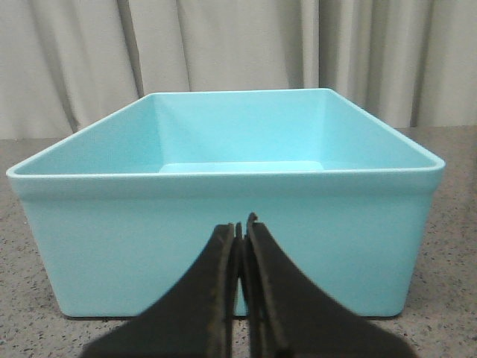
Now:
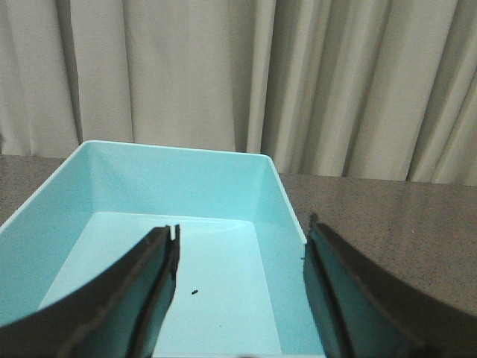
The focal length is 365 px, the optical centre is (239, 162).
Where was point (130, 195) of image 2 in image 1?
[196, 144]
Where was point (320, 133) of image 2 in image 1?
[382, 84]
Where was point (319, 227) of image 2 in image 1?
on the gripper
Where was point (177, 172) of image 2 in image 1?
[239, 116]
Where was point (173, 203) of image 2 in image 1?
[238, 149]
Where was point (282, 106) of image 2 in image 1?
[337, 59]
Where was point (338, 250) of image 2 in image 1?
on the gripper
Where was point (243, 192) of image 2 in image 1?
[308, 130]
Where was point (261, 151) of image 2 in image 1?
hidden
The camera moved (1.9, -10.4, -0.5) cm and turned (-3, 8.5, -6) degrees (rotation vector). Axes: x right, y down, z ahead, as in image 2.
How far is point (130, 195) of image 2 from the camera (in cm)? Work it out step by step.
Match in image 1: (196, 144)
Lens distortion: small
Corrected for the turn = (196, 144) rotated by (3, -8.5, 6) degrees = (143, 117)
Shift in y = 117 − 195 = -78 px
Pixels from centre = 117 − 162 = -45 px
Depth = (focal length × move down − pixels from centre × move ahead) ÷ shift = (365 × (-10.4) − (-45) × (-0.5)) ÷ (-78) = (-3796 − 22.5) ÷ (-78) = -3818.5 ÷ (-78) = 49.0 cm
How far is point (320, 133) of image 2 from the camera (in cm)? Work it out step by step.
Match in image 1: (382, 84)
Lens distortion: small
Corrected for the turn = (382, 84) rotated by (3, -8.5, 6) degrees = (332, 80)
Shift in y = 80 − 133 = -53 px
Pixels from centre = 80 − 162 = -82 px
Depth = (focal length × move down − pixels from centre × move ahead) ÷ shift = (365 × (-10.4) − (-82) × (-0.5)) ÷ (-53) = (-3796 − 41) ÷ (-53) = -3837 ÷ (-53) = 72.4 cm
